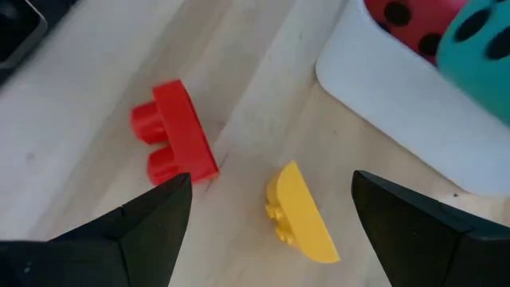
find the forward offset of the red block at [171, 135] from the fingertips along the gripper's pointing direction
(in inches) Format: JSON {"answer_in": 1.8}
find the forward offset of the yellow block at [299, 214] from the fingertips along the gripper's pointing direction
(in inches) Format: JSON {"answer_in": 1.3}
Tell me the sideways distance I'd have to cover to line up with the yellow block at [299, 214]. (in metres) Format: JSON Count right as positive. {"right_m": 0.016}
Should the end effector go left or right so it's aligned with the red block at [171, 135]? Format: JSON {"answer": "left"}
